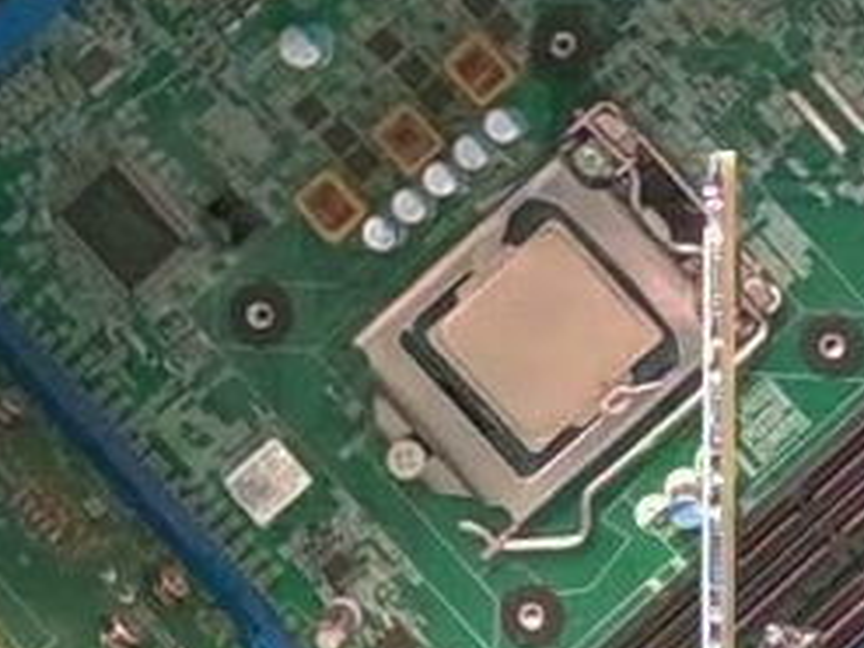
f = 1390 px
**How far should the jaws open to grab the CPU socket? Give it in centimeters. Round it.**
around 6 cm

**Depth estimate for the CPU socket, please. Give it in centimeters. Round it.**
around 25 cm

